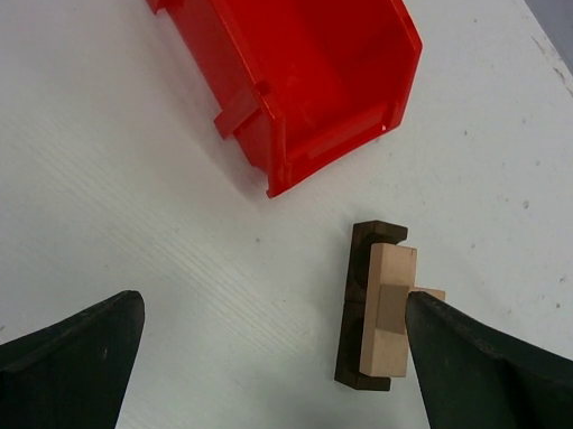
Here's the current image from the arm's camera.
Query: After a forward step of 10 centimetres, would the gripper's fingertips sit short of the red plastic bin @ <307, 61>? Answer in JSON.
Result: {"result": true}
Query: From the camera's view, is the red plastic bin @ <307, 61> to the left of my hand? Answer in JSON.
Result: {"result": false}
